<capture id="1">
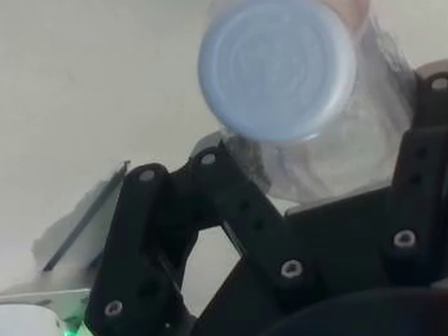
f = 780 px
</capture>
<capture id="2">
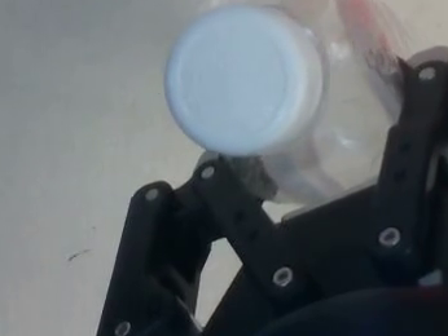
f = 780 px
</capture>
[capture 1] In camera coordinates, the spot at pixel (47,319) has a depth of 65.7 centimeters.
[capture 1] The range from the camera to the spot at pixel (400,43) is 51.2 centimeters.
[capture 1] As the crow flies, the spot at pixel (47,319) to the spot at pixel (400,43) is 36.4 centimeters.
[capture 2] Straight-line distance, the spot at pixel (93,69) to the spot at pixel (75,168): 6.8 centimeters.
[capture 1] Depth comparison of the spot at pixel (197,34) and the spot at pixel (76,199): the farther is the spot at pixel (76,199).
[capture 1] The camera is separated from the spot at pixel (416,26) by 50.0 centimeters.
